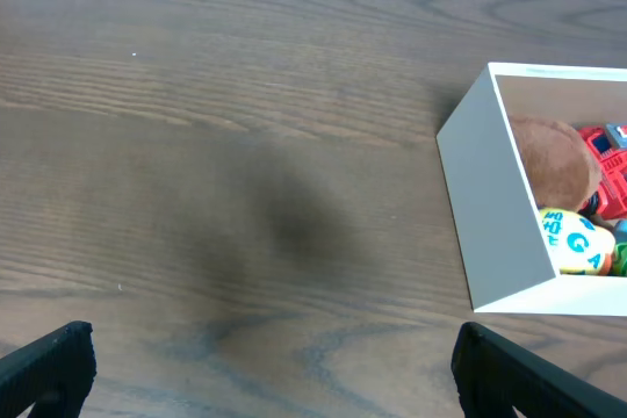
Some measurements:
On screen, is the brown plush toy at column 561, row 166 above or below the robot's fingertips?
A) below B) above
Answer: B
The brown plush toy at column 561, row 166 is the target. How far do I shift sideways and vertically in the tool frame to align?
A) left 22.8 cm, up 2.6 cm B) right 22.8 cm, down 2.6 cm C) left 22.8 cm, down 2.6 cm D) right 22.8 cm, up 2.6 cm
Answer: B
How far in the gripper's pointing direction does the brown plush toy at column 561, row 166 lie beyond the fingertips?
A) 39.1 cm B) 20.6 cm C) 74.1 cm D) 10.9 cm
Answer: B
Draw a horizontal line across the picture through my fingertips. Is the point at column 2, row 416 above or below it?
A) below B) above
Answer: A
